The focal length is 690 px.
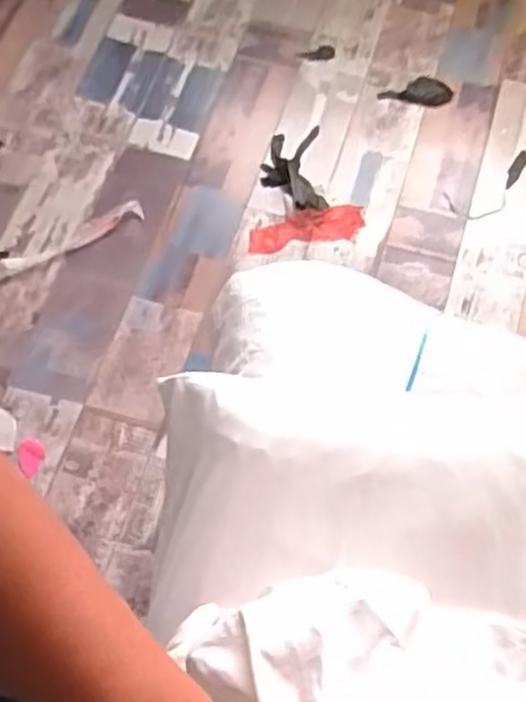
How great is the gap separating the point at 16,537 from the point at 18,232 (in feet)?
4.974

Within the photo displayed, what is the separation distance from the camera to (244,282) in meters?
1.073

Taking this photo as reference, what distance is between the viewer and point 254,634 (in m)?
0.379

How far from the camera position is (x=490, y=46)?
2019mm

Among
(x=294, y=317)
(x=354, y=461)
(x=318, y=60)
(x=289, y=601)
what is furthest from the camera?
(x=318, y=60)

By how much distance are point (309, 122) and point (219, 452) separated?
138.1 centimetres

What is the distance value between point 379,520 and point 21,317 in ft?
3.849

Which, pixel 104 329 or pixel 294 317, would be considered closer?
pixel 294 317

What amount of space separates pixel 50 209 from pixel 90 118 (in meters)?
0.320

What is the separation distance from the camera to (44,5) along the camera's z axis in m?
2.199

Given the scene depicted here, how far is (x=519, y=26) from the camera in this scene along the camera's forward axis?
6.751 feet

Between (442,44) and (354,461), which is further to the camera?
(442,44)

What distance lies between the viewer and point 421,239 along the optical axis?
5.574ft

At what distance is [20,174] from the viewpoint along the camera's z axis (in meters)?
1.814

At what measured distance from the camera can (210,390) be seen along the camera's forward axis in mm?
769

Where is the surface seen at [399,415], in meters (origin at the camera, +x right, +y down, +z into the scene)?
(0.144, 0.073, 0.726)

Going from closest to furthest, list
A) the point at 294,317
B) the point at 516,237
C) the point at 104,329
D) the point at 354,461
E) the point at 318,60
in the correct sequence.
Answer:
the point at 354,461, the point at 294,317, the point at 104,329, the point at 516,237, the point at 318,60

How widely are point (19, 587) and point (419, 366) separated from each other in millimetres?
654

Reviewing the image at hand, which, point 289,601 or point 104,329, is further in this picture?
point 104,329

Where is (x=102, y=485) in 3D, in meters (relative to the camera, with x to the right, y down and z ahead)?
(-0.326, 0.282, 1.395)

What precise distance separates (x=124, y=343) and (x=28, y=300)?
240 millimetres

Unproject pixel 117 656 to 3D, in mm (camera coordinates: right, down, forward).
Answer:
(-64, 134, 283)

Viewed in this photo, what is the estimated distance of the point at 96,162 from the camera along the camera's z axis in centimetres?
183.3
